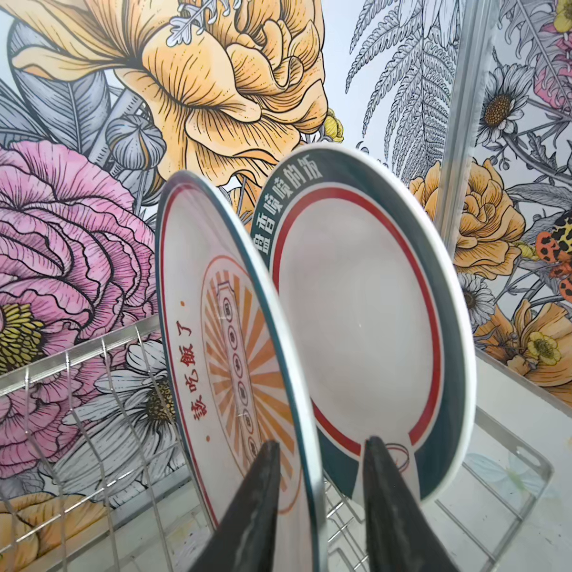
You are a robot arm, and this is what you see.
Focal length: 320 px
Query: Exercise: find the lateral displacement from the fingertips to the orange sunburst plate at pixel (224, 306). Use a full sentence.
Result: With respect to the gripper tips, the lateral displacement of the orange sunburst plate at pixel (224, 306) is 5 centimeters left.
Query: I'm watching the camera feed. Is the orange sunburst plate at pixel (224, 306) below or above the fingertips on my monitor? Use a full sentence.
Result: In the frame, the orange sunburst plate at pixel (224, 306) is above the fingertips.
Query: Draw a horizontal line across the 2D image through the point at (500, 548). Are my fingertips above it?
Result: Yes.
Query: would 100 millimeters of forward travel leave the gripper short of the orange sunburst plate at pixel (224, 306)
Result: No.
